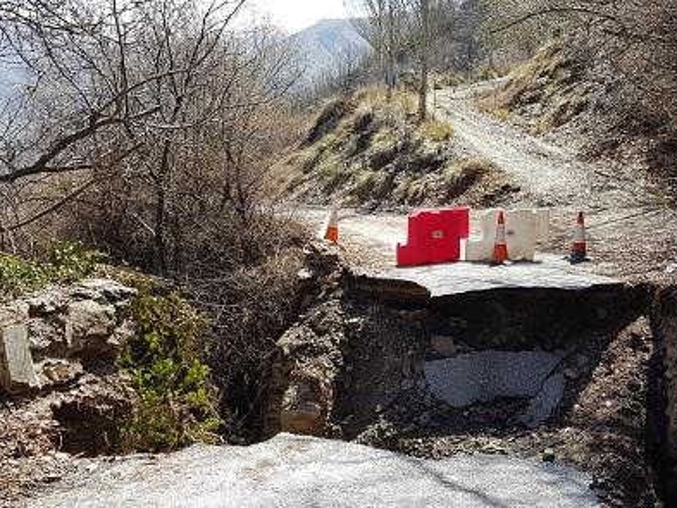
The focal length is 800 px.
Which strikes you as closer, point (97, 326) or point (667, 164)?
point (97, 326)

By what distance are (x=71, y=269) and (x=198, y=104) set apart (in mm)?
3982

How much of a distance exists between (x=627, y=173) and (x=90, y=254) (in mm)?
11469

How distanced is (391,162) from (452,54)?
32.9m

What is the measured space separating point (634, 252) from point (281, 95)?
19.6 ft

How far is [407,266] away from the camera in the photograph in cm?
952

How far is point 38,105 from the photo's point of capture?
7.36 meters

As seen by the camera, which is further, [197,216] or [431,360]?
[197,216]

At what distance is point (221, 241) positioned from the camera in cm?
1124

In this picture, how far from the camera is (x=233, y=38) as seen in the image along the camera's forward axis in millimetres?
11798

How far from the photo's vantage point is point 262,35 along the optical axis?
13077 mm

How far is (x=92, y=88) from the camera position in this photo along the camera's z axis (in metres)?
9.49

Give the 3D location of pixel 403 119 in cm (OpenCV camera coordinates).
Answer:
(213, -436, 2604)

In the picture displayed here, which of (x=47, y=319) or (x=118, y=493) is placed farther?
(x=47, y=319)

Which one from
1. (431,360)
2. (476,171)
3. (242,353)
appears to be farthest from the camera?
(476,171)

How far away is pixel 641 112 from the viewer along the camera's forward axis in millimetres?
9286

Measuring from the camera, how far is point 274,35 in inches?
560

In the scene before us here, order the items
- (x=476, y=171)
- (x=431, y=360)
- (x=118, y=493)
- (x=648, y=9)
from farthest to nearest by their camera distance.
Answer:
(x=476, y=171) > (x=431, y=360) > (x=648, y=9) > (x=118, y=493)

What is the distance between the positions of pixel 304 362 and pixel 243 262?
10.6 ft

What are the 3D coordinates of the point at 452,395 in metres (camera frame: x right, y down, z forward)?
(1.03, 1.28, 7.24)

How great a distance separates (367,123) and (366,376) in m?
20.3

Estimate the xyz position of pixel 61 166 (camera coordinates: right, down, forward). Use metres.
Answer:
(-2.08, -0.66, 6.24)

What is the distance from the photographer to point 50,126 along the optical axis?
6.34 metres
